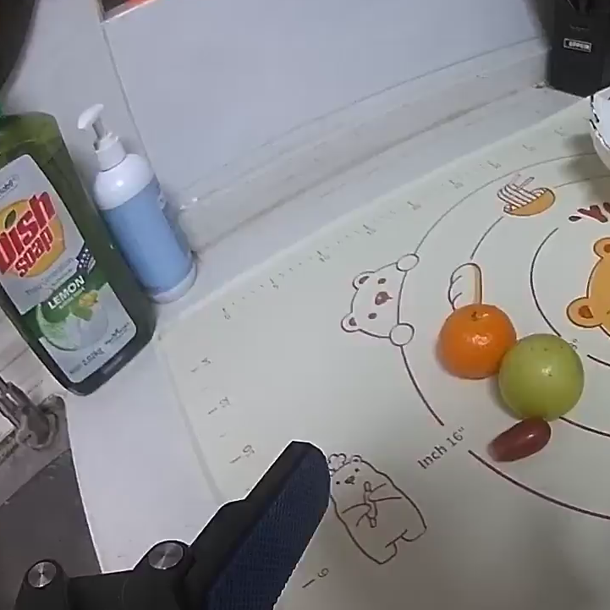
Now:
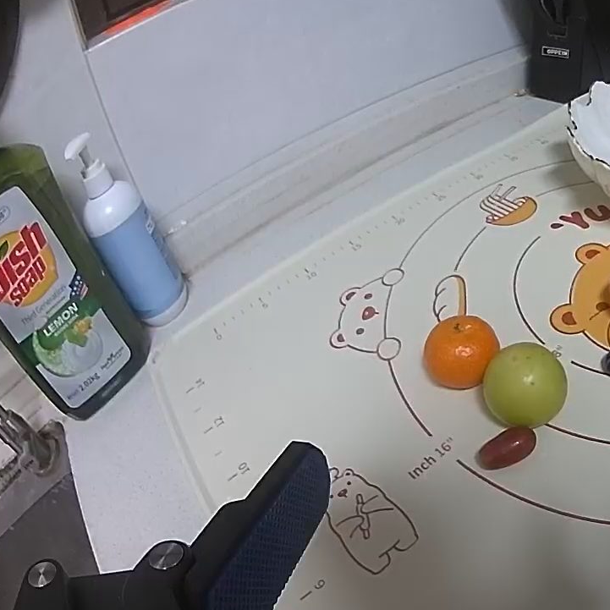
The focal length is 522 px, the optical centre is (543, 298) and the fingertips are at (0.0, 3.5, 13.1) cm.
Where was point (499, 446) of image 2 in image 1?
[512, 438]
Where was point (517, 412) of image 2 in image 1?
[532, 404]
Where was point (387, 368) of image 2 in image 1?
[400, 354]
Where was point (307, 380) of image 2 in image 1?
[317, 363]
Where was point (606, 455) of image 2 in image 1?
out of view
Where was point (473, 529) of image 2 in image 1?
[483, 520]
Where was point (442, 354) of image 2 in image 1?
[458, 343]
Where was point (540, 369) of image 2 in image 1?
[558, 361]
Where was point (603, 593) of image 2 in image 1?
out of view
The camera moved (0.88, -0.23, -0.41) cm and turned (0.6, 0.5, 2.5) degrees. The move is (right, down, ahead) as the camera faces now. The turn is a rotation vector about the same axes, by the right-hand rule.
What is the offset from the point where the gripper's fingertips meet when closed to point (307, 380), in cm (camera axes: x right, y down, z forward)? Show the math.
Match in image 1: (317, 363)
Lens distortion: too large to triangulate
Depth by eye ~ 33.8 cm
Right of the camera ~ -16.6 cm
Down from the camera ~ 5.8 cm
From the fingertips = (right, down, depth) - fingertips = (-16.6, 5.8, 33.8) - (0.0, 3.5, 13.1) = (-16.6, 2.3, 20.7) cm
Between the fingers? no
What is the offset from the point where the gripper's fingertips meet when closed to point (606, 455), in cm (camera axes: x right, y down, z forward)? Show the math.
Match in image 1: out of view, so can't triangulate
Depth by eye ~ 28.8 cm
Right of the camera ~ 3.6 cm
Down from the camera ~ 9.0 cm
From the fingertips = (right, down, depth) - fingertips = (3.6, 9.0, 28.8) - (0.0, 3.5, 13.1) = (3.6, 5.5, 15.7) cm
Between the fingers? no
